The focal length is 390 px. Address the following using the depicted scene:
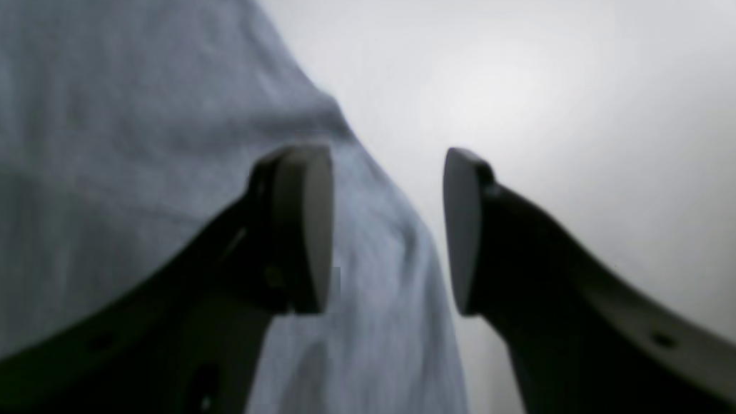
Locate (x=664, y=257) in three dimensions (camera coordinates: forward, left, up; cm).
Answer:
(29.4, -23.3, -3.9)

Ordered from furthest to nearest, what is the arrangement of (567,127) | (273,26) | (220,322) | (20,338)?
(567,127) → (273,26) → (20,338) → (220,322)

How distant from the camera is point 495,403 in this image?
224mm

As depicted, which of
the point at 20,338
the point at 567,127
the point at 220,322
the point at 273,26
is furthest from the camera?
the point at 567,127

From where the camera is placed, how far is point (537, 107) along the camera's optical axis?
27.8 centimetres

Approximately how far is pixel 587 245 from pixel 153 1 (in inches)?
11.84

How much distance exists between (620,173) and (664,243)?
0.066 metres

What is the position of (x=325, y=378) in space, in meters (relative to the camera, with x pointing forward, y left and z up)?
(0.196, 0.021, -0.085)

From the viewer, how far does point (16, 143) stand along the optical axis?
16.9 centimetres

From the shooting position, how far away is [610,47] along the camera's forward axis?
320 mm

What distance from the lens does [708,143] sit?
13.48 inches

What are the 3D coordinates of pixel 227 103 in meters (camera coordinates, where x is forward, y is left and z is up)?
(0.199, 0.070, 0.052)

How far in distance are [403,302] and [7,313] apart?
0.172 meters

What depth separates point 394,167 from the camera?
9.03 inches

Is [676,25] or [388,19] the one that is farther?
[676,25]

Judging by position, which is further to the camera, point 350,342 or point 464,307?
point 350,342

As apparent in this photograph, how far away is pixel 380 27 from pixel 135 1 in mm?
131

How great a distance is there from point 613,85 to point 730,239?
6.84 inches

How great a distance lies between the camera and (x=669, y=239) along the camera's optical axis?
30.1cm

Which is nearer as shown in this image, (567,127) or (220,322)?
(220,322)

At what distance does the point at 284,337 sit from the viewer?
0.632ft

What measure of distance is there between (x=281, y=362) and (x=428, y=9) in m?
0.233

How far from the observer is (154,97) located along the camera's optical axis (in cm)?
18.9
